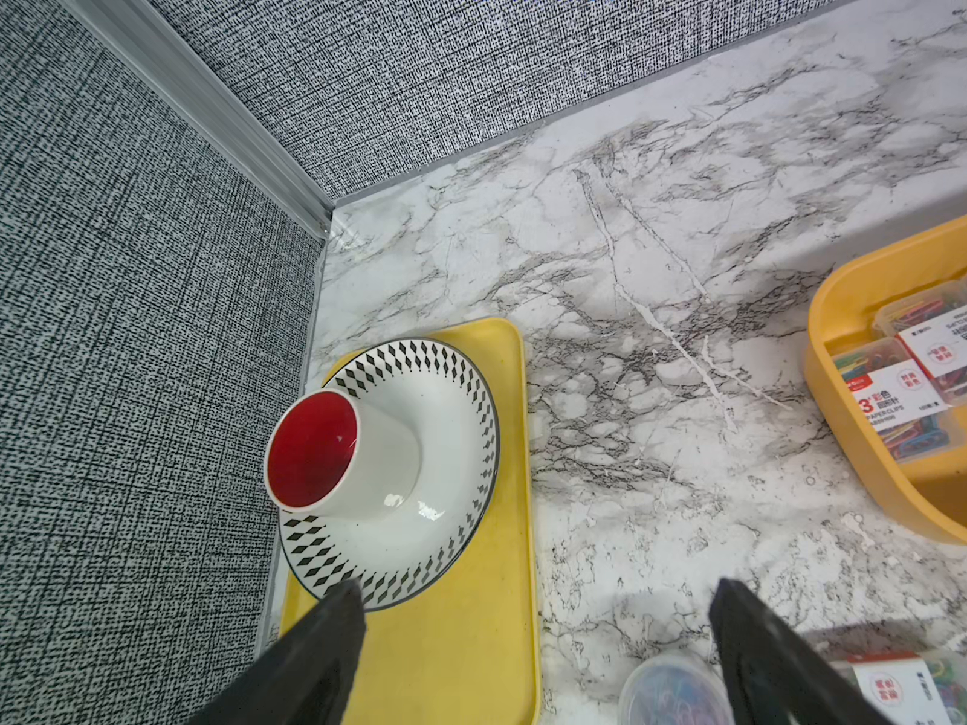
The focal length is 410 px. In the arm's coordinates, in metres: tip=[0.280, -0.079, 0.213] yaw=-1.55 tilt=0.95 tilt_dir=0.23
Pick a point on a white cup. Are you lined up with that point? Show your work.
White cup: at (390, 465)
Where the gripper would land if it went straight down: (616, 584)
Offset right in the picture ≈ -0.154 m
Offset up in the picture ≈ 0.073 m
Picture right, in the arm's axes = (cos(yaw), sin(yaw)) = (cos(-1.55), sin(-1.55)) = (0.021, -1.000)
Picture up, in the arm's axes = (-sin(yaw), cos(yaw)) = (1.000, 0.021)
Move = offset right × picture right + offset up × picture up = -0.154 × (0.021, -1.000) + 0.073 × (1.000, 0.021) = (0.070, 0.156) m
Goal = tip + move = (0.280, -0.079) + (0.070, 0.156) = (0.350, 0.077) m
Length of the move = √(0.070² + 0.156²) = 0.171 m
Lined up (within 0.02 m)? 0.171 ≥ 0.02, so no
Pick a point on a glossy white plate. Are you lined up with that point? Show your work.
Glossy white plate: at (453, 402)
Where the gripper would land if it went straight down: (616, 584)
Offset right in the picture ≈ -0.122 m
Offset up in the picture ≈ 0.130 m
Picture right, in the arm's axes = (cos(yaw), sin(yaw)) = (cos(-1.55), sin(-1.55)) = (0.021, -1.000)
Picture up, in the arm's axes = (-sin(yaw), cos(yaw)) = (1.000, 0.021)
Move = offset right × picture right + offset up × picture up = -0.122 × (0.021, -1.000) + 0.130 × (1.000, 0.021) = (0.127, 0.125) m
Goal = tip + move = (0.280, -0.079) + (0.127, 0.125) = (0.407, 0.046) m
Length of the move = √(0.127² + 0.125²) = 0.178 m
Lined up (within 0.02 m)? 0.178 ≥ 0.02, so no
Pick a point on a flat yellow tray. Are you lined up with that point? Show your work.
Flat yellow tray: at (471, 628)
Where the gripper would land if it went straight down: (616, 584)
Offset right in the picture ≈ -0.104 m
Offset up in the picture ≈ -0.027 m
Picture right, in the arm's axes = (cos(yaw), sin(yaw)) = (cos(-1.55), sin(-1.55)) = (0.021, -1.000)
Picture up, in the arm's axes = (-sin(yaw), cos(yaw)) = (1.000, 0.021)
Move = offset right × picture right + offset up × picture up = -0.104 × (0.021, -1.000) + (-0.027) × (1.000, 0.021) = (-0.029, 0.103) m
Goal = tip + move = (0.280, -0.079) + (-0.029, 0.103) = (0.251, 0.024) m
Length of the move = √((-0.029)² + 0.103²) = 0.107 m
Lined up (within 0.02 m)? 0.107 ≥ 0.02, so no
